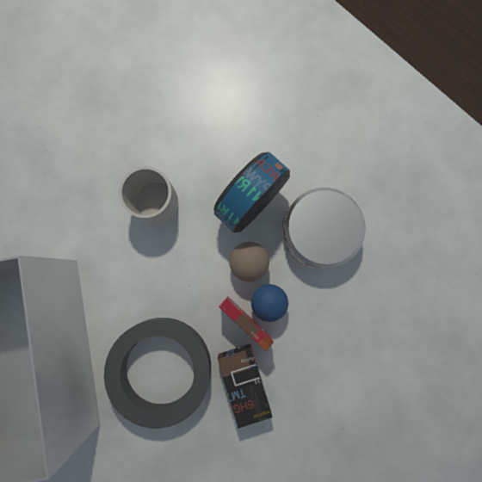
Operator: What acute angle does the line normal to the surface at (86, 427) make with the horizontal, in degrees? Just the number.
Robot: 0
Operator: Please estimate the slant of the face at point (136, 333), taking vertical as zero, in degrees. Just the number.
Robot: 90
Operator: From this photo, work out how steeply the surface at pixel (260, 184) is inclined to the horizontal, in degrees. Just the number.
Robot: 5
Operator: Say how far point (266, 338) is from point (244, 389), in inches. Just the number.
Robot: 2.4
